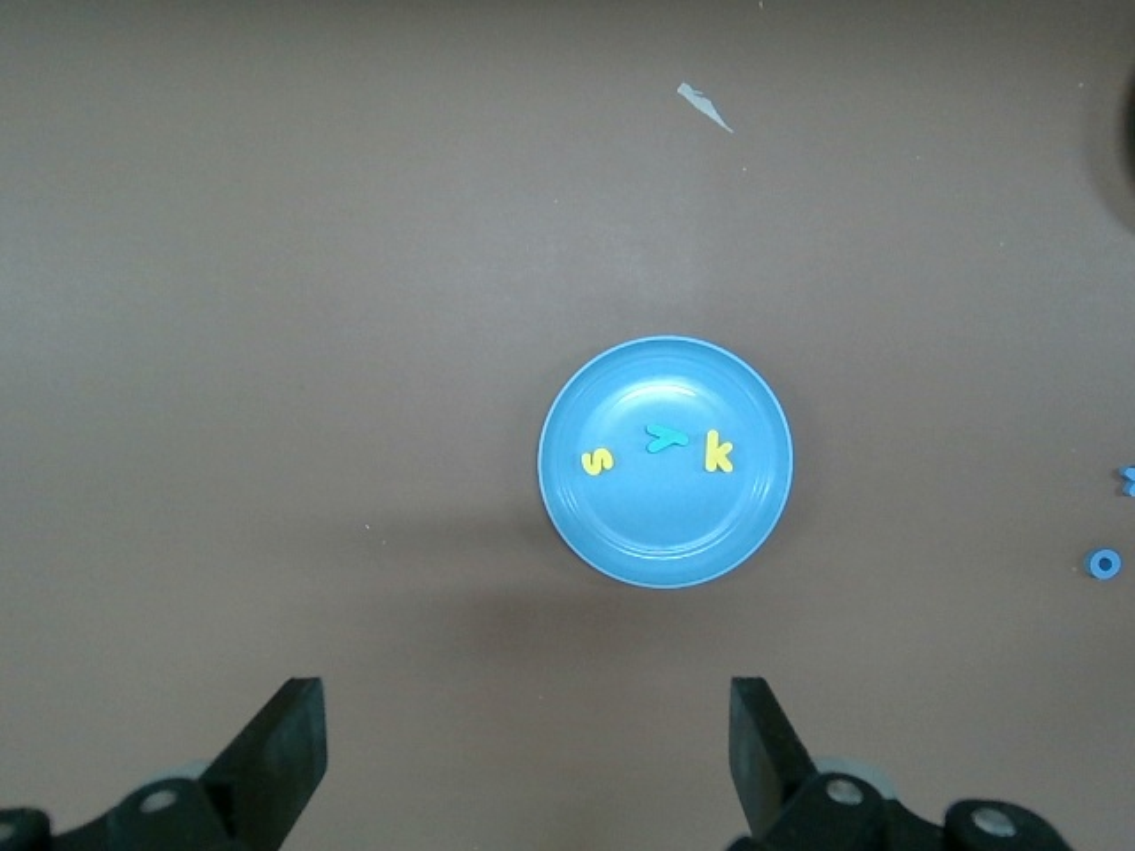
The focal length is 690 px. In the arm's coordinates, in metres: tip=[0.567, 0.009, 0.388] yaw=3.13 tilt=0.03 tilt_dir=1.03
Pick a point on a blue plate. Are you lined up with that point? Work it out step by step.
Blue plate: at (665, 532)
Spot straight below the gripper: (567, 457)
Offset right in the image ≈ 0.078 m
Offset up in the image ≈ -0.063 m
Image right, in the arm's axes = (cos(yaw), sin(yaw)) = (cos(3.13), sin(3.13)) = (-1.000, 0.012)
Image up, in the arm's axes = (-sin(yaw), cos(yaw)) = (-0.012, -1.000)
Move = offset right · image right + offset up · image up = 0.078 · (-1.000, 0.012) + (-0.063) · (-0.012, -1.000) = (-0.077, 0.064) m
Goal = tip + move = (0.567, 0.009) + (-0.077, 0.064) = (0.490, 0.073) m
Length of the move = √((-0.077)² + 0.064²) = 0.100 m
Lined up (within 0.02 m)? 0.100 ≥ 0.02, so no
